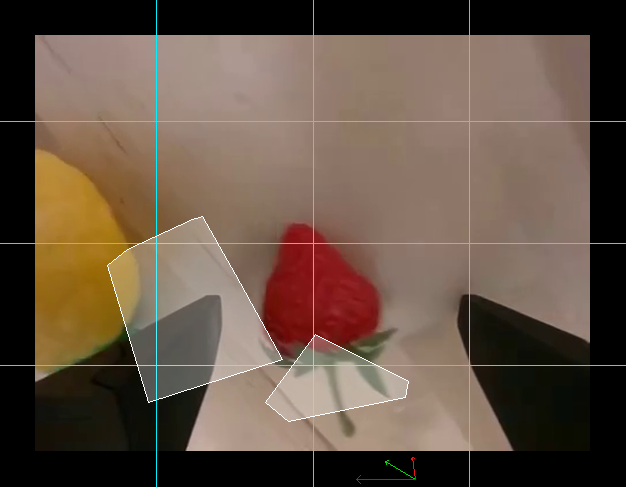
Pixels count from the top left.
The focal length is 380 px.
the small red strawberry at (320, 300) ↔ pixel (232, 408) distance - 0.082 m
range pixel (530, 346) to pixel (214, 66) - 0.096 m
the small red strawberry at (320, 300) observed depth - 0.086 m
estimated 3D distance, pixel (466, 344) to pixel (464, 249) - 0.026 m
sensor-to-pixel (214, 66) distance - 0.092 m
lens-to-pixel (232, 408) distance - 0.142 m
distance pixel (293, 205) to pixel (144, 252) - 0.050 m
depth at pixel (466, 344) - 0.104 m
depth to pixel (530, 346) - 0.079 m
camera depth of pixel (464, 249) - 0.107 m
